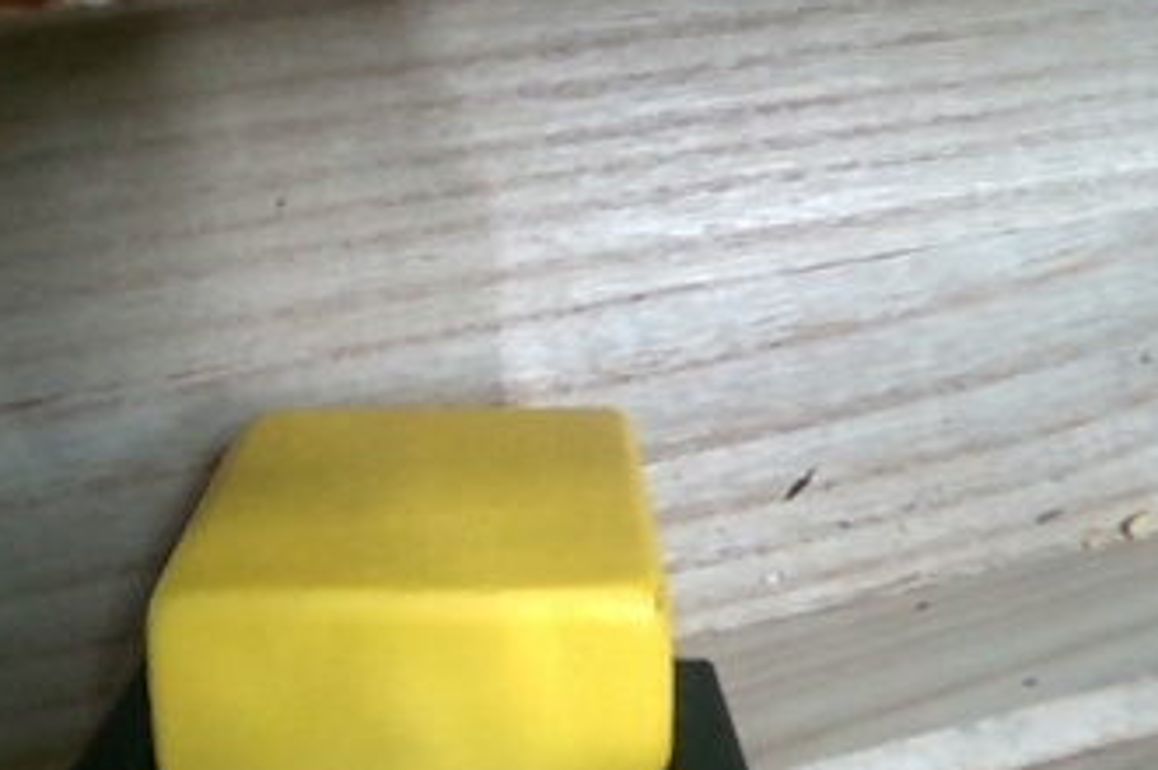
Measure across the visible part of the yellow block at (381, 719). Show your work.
Actual span ≈ 4.9 cm
Endpoints: (155, 719), (669, 719)
Apparent span = 669 - 155 = 514 px
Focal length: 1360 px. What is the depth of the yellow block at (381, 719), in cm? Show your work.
Depth = focal length · actual span / apparent span = 1360 · 4.9 / 514 = 13.0 cm
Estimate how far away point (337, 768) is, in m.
0.131
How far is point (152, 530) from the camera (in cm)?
19.0
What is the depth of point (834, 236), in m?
0.203
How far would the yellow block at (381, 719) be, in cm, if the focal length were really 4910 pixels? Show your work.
Depth = focal length · actual span / apparent span = 4910 · 4.9 / 514 = 46.8 cm
